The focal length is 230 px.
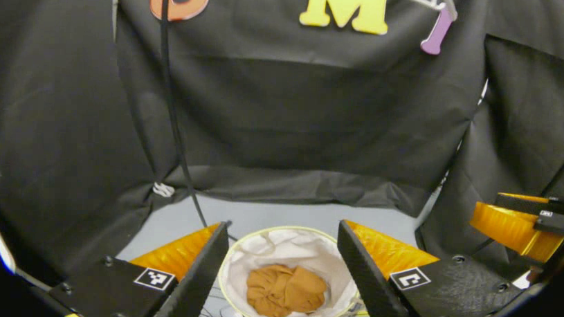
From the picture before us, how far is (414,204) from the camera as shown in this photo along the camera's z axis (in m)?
1.130

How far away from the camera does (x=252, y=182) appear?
1265mm

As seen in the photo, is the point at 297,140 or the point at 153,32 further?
the point at 297,140

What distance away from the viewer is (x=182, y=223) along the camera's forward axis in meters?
1.106

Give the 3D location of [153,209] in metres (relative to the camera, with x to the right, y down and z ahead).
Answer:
(-0.757, 0.368, 1.137)

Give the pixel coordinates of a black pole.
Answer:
[173,113]

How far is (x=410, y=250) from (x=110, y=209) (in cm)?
122.3

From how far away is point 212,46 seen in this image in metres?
0.706

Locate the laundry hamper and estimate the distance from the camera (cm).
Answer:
(233, 286), 52.8 cm

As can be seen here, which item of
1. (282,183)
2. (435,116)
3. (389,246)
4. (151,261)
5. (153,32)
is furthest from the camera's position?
(282,183)

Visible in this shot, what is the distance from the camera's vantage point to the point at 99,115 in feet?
2.273

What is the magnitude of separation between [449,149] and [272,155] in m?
0.947

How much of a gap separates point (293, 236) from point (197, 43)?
82.1 cm

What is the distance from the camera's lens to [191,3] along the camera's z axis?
1.895 ft

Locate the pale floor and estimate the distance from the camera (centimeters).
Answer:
(287,216), 124.4 centimeters

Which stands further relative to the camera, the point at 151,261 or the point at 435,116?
the point at 435,116

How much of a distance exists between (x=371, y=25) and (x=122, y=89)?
3.542 ft

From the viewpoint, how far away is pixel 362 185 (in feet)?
4.098

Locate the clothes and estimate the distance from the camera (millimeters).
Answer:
(286, 291), 586 millimeters

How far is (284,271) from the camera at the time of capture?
25.61 inches

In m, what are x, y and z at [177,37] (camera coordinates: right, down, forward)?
(-0.416, -0.515, 0.669)
